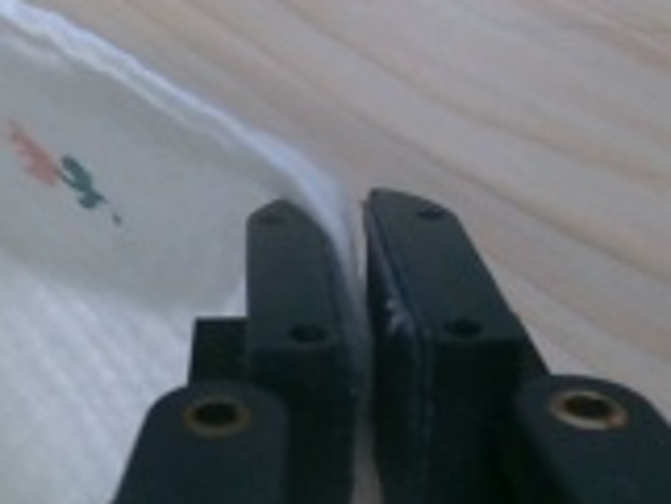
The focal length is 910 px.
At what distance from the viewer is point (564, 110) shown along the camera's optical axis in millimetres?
202

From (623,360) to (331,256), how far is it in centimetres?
9.3

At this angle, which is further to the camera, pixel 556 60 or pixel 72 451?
pixel 556 60

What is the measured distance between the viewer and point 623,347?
0.564 feet

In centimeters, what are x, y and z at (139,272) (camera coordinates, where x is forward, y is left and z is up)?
(17.7, 3.9, -0.4)

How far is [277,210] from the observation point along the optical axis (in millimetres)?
107

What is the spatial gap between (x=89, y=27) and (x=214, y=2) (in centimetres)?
3.4

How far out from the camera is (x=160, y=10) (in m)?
0.233

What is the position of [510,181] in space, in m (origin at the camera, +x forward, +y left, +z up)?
(0.194, -0.036, 0.015)

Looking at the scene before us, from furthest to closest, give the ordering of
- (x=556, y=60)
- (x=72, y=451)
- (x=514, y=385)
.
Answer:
(x=556, y=60)
(x=72, y=451)
(x=514, y=385)

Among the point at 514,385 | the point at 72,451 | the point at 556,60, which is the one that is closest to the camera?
the point at 514,385

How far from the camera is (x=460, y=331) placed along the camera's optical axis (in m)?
0.082

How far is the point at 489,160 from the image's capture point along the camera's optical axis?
197 millimetres

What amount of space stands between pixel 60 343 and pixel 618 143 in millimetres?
123

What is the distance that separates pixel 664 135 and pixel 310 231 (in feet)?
0.403

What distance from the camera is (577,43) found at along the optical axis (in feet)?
0.695

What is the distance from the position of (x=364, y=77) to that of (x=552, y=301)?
0.071 m

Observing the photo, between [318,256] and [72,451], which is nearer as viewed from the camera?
[318,256]

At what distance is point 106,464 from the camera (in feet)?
0.544

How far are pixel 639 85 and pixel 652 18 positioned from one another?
2.1 cm

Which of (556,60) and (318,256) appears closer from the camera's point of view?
(318,256)

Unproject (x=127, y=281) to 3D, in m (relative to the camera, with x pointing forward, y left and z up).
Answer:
(0.179, 0.042, -0.006)

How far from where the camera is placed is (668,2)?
215mm
